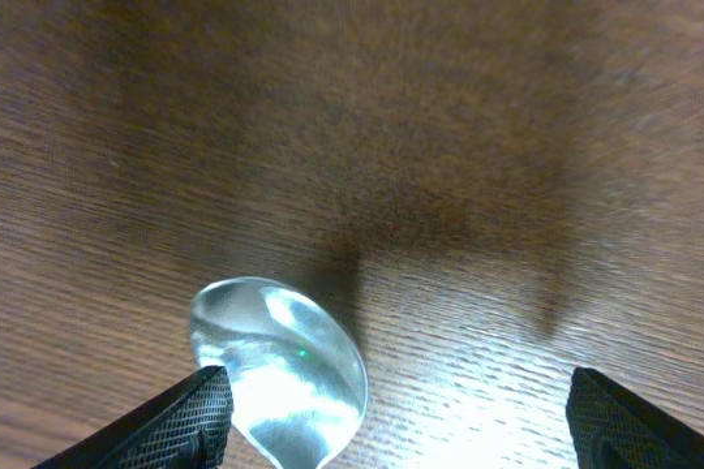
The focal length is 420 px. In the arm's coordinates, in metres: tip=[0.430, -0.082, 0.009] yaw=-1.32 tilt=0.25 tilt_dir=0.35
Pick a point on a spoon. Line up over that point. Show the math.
Spoon: at (264, 334)
Where the gripper would land: (396, 349)
Error right in the picture ≈ -0.035 m
Error up in the picture ≈ 0.006 m
Picture right, in the arm's axes = (cos(yaw), sin(yaw)) = (cos(-1.32), sin(-1.32)) = (0.248, -0.969)
Picture up, in the arm's axes = (-sin(yaw), cos(yaw)) = (0.969, 0.248)
Move = error right × picture right + error up × picture up = -0.035 × (0.248, -0.969) + 0.006 × (0.969, 0.248) = (-0.003, 0.035) m
Target = tip + move = (0.430, -0.082) + (-0.003, 0.035) = (0.427, -0.047) m
Distance to move = √((-0.003)² + 0.035²) = 0.035 m
Lined up before the move (within 0.02 m)? 0.035 ≥ 0.02, so no
